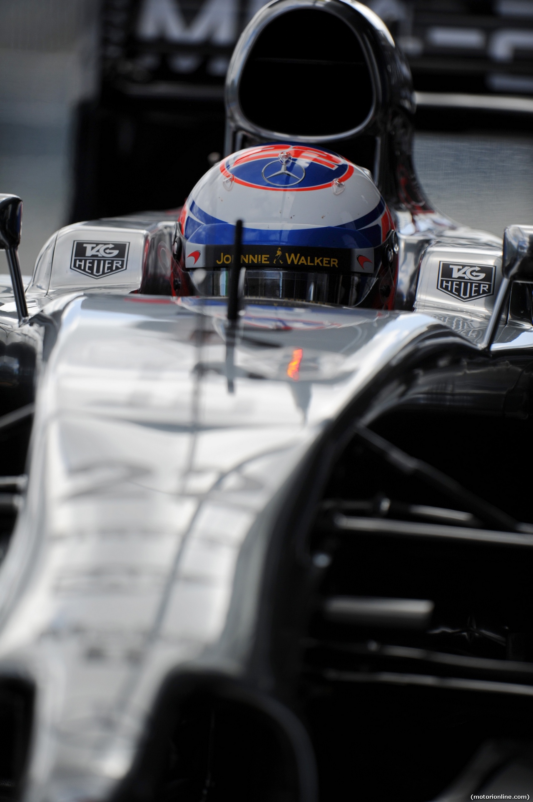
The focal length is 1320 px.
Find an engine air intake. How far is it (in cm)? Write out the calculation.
Position in the image: (306, 76)
Edge pixels: (240, 79), (370, 76)
Size in the image = √((370 − 240)² + (79 − 76)²) = 130 px
Actual size ≈ 20.0 cm
Distance = focal length × actual size ÷ size in the image = 1320 × 20.0 ÷ 130 = 203.1 cm
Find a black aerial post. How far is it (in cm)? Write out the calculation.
Position in the image: (232, 308)
Edge pixels: (227, 391), (237, 220)
Size in the image = √((237 − 227)² + (391 − 220)²) = 171 px
Actual size ≈ 15.4 cm
Distance = focal length × actual size ÷ size in the image = 1320 × 15.4 ÷ 171 = 118.9 cm
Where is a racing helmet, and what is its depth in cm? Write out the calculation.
Position in the image: (289, 229)
Edge pixels: (180, 216), (397, 241)
Size in the image = √((397 − 180)² + (241 − 216)²) = 218 px
Actual size ≈ 25.5 cm
Distance = focal length × actual size ÷ size in the image = 1320 × 25.5 ÷ 218 = 154.4 cm
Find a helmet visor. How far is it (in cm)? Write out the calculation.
Position in the image: (290, 271)
Edge pixels: (186, 268), (388, 266)
Size in the image = √((388 − 186)² + (268 − 266)²) = 202 px
Actual size ≈ 23.0 cm
Distance = focal length × actual size ÷ size in the image = 1320 × 23.0 ÷ 202 = 150.3 cm
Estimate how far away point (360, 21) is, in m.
1.999
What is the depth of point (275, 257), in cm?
148.8
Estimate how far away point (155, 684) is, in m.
0.929
